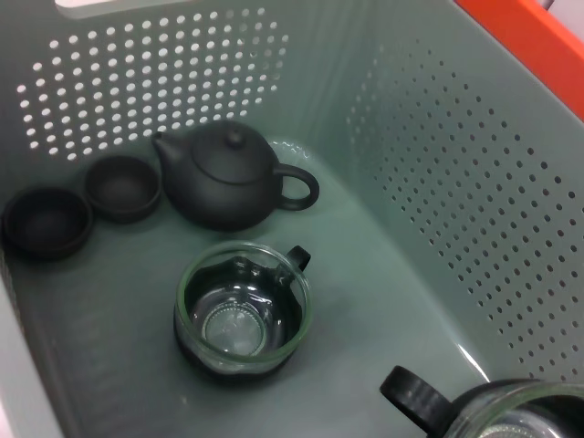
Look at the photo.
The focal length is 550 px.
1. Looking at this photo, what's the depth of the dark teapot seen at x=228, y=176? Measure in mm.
351mm
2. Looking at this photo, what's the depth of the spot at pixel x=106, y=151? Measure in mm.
369mm
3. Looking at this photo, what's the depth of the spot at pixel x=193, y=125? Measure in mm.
390mm
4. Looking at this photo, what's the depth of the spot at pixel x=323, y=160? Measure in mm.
444mm
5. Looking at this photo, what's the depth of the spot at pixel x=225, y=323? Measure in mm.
350mm
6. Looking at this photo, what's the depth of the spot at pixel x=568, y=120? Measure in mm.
274mm
